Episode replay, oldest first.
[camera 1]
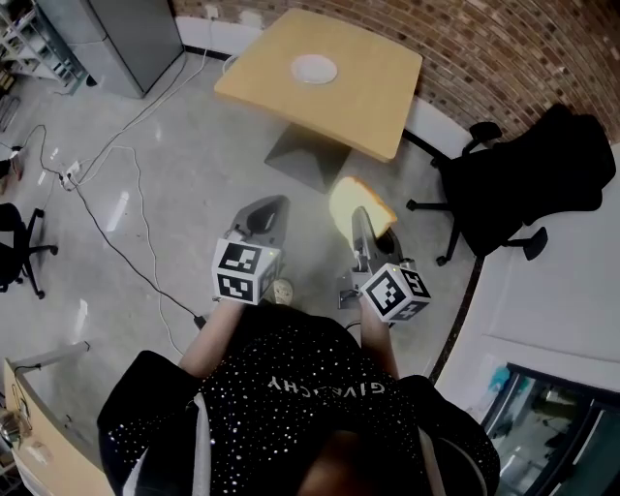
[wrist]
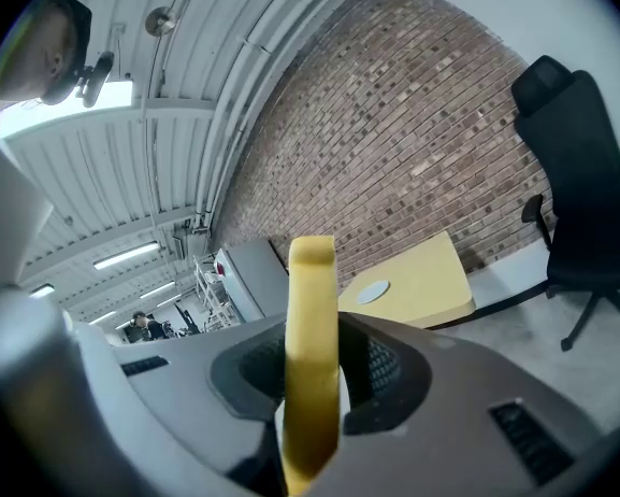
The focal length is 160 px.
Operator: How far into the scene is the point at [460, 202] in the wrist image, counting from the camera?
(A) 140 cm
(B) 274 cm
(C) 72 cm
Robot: (C)
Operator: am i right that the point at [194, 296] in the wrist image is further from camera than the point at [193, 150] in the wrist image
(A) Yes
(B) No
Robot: (A)
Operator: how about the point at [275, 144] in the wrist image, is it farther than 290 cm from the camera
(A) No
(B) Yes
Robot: (A)
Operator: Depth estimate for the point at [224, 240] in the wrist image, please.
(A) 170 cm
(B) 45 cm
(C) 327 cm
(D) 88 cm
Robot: (C)
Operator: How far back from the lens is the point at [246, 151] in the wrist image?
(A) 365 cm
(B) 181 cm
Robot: (B)
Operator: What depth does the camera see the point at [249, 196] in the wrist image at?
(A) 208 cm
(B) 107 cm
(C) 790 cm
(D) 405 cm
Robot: (A)
